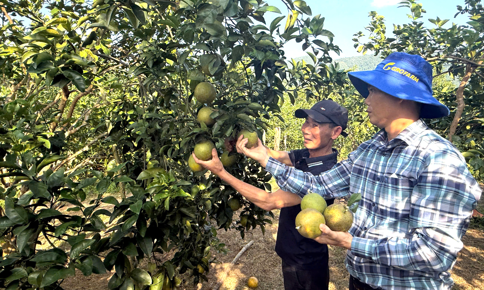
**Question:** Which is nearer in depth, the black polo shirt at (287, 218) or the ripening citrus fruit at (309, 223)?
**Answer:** the ripening citrus fruit

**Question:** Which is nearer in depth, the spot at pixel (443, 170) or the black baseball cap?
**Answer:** the spot at pixel (443, 170)

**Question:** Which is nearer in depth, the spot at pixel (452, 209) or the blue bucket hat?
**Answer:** the spot at pixel (452, 209)

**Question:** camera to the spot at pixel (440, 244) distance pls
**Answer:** roughly 1073 millimetres

